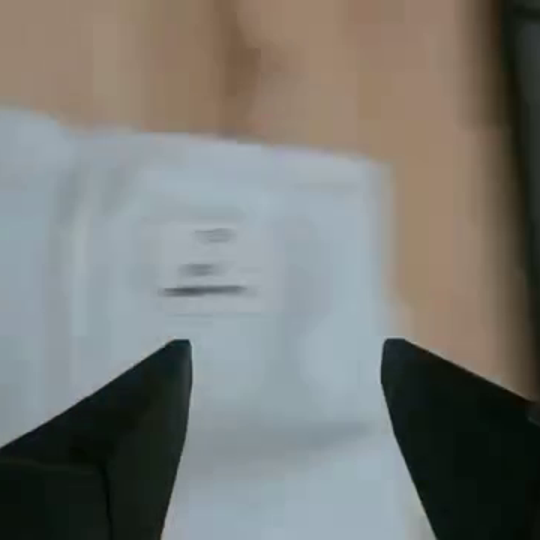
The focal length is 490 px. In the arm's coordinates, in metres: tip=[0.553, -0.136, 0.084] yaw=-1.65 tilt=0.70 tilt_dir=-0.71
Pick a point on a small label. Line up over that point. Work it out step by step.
Small label: at (215, 276)
Going straight down, the gripper lands at: (170, 358)
Error right in the picture ≈ 0.017 m
Error up in the picture ≈ 0.031 m
Picture right, in the arm's axes = (cos(yaw), sin(yaw)) = (cos(-1.65), sin(-1.65)) = (-0.079, -0.997)
Picture up, in the arm's axes = (-sin(yaw), cos(yaw)) = (0.997, -0.079)
Move = error right × picture right + error up × picture up = 0.017 × (-0.079, -0.997) + 0.031 × (0.997, -0.079) = (0.030, -0.019) m
Target = tip + move = (0.553, -0.136) + (0.030, -0.019) = (0.583, -0.155) m
Length of the move = √(0.030² + (-0.019)²) = 0.036 m
Lined up already (within 0.02 m)? 0.036 ≥ 0.02, so no
